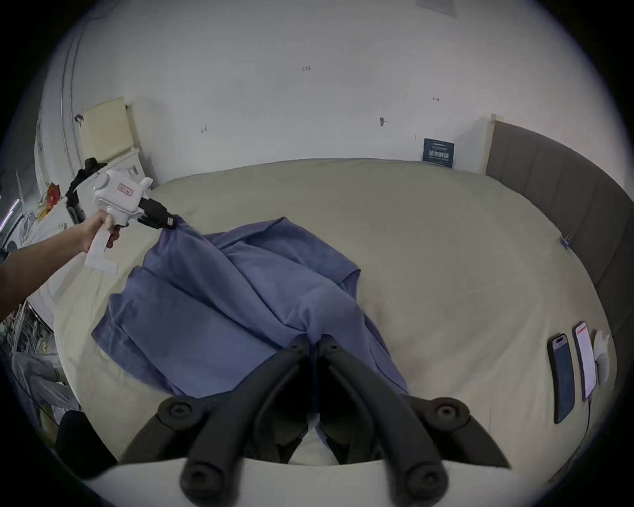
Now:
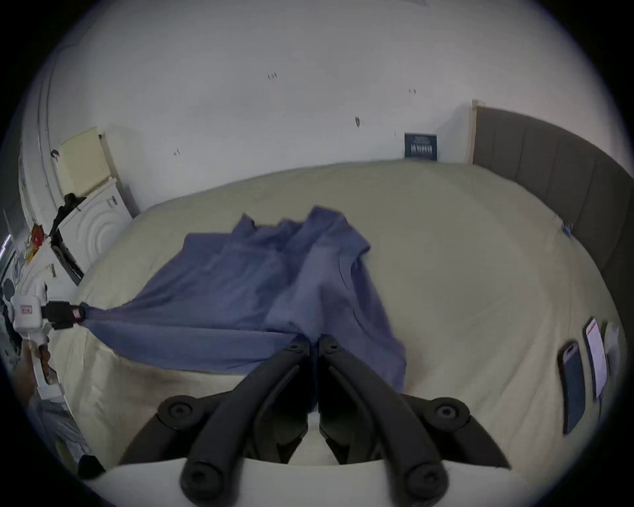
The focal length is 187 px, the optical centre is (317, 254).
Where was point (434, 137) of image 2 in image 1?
[452, 145]
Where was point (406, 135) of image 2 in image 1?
[426, 140]
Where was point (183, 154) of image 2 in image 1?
[210, 132]
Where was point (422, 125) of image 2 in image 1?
[441, 133]
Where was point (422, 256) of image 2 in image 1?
[432, 239]
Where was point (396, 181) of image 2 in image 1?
[413, 179]
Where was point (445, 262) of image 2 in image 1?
[451, 246]
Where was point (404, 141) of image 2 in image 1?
[423, 145]
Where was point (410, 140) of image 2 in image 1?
[429, 145]
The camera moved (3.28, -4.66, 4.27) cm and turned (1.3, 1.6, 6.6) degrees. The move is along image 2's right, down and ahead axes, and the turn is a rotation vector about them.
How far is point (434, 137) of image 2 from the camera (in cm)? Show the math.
Match in image 1: (452, 145)
Lens distortion: too large to triangulate
Depth ≈ 67.9 cm
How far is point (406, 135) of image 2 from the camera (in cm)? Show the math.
Match in image 1: (426, 140)
Lens distortion: too large to triangulate
Depth ≈ 69.9 cm
